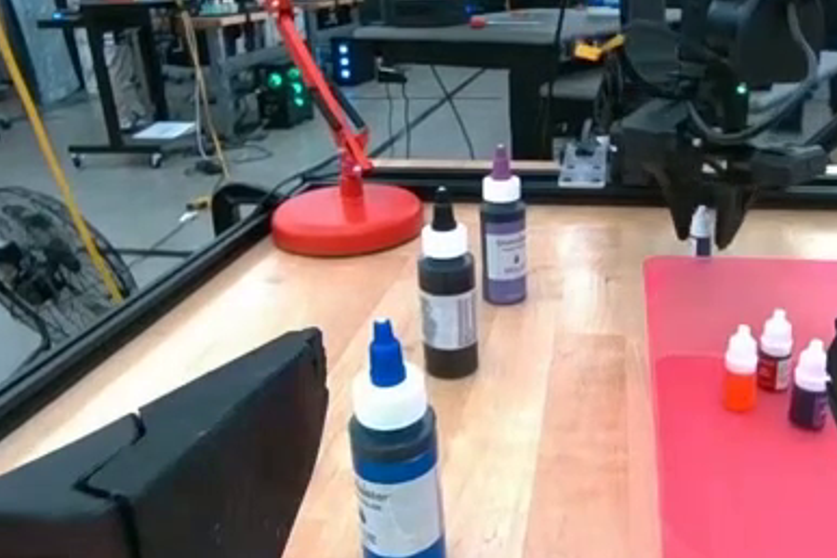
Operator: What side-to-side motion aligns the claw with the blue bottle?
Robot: 54 millimetres to the left
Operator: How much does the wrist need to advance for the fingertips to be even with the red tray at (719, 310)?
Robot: 374 millimetres
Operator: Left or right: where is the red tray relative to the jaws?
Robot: Right
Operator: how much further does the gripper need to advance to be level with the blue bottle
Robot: 124 millimetres
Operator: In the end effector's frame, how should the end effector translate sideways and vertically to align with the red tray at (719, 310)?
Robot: 147 millimetres to the right, 188 millimetres down
